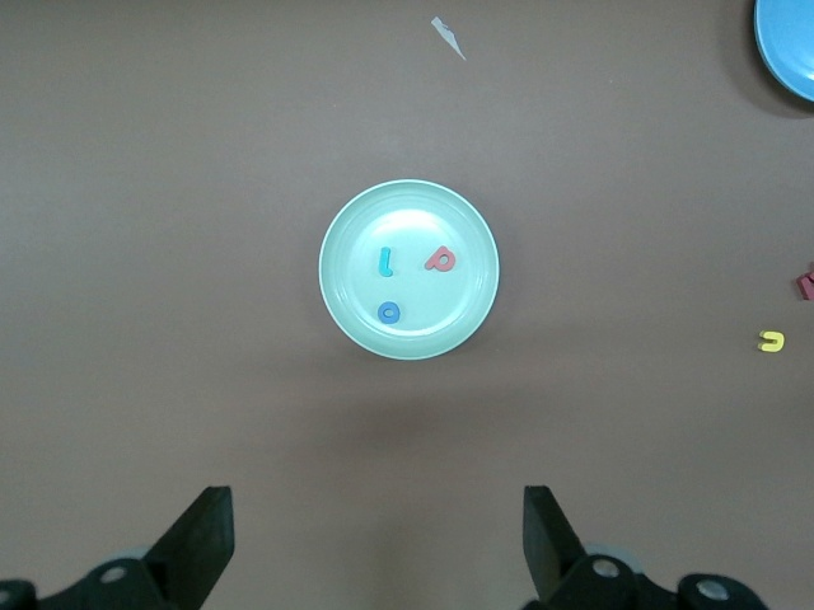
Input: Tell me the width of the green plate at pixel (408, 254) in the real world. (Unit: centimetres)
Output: 19.5
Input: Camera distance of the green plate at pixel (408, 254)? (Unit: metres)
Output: 0.557
